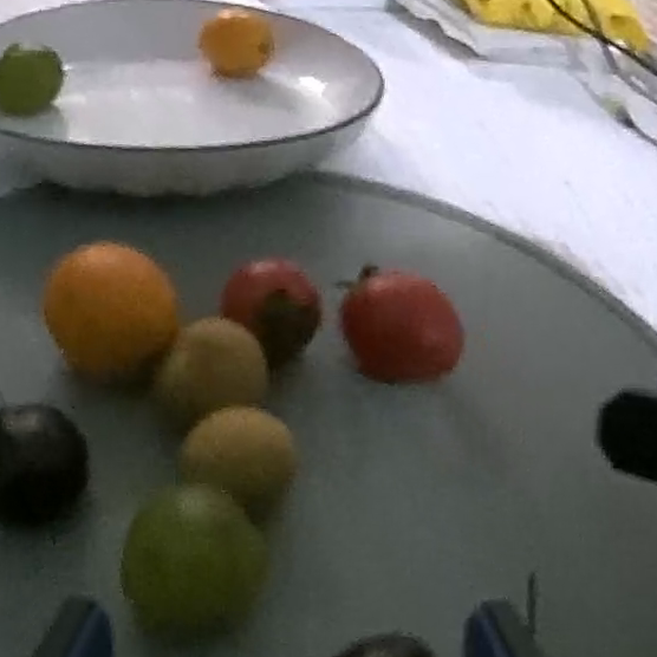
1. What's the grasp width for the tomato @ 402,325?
About 3.3 centimetres.
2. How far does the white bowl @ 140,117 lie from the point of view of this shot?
About 27.2 centimetres.
